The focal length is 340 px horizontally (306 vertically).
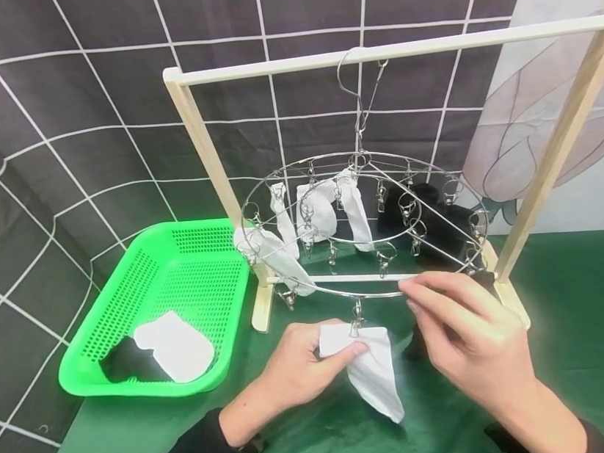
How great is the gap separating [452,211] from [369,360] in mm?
290

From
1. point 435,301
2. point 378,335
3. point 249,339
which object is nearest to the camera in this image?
point 435,301

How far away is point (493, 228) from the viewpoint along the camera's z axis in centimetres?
66.5

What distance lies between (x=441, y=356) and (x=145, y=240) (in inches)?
23.31

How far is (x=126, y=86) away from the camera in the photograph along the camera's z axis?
0.496 metres

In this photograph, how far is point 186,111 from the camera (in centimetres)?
37.9

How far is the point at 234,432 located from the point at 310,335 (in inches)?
5.34

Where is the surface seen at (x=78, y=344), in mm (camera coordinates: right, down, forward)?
(-345, 202, 529)

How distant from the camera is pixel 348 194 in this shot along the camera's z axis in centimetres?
60.6

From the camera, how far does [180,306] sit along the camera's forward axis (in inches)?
27.39

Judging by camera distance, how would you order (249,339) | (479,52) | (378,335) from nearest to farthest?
(378,335), (479,52), (249,339)

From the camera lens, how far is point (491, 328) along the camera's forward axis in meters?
0.286

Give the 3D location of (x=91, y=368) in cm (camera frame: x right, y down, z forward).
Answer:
(-32.3, 24.1, 52.5)

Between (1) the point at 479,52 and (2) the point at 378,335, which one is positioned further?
(1) the point at 479,52

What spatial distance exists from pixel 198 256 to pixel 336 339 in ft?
1.552

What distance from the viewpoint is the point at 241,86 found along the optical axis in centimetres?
49.2

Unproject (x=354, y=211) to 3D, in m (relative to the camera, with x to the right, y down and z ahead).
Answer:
(0.096, -0.031, 0.631)

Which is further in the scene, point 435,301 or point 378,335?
point 378,335

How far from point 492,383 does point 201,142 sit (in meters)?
0.402

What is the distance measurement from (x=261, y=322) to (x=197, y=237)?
27.5 cm

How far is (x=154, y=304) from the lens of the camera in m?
0.668

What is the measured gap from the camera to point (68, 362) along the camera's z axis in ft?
1.646
